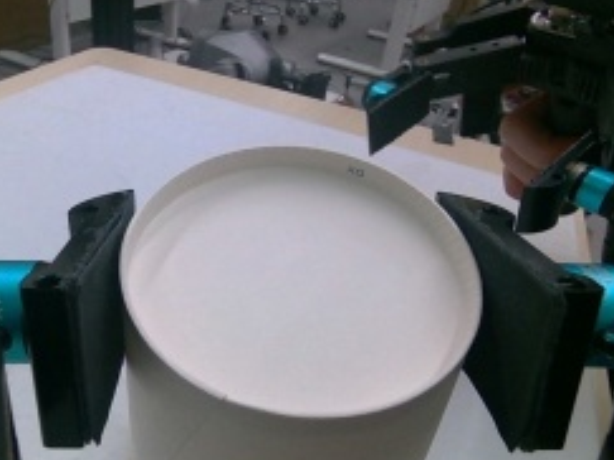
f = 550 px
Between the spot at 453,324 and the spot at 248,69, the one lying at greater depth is the spot at 248,69.
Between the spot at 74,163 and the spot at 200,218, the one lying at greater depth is the spot at 74,163.
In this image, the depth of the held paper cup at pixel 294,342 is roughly 8.3 centimeters.
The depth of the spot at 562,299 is 7.8 centimeters.
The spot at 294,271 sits 9.1 centimeters from the camera.
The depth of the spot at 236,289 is 8.7 centimeters.
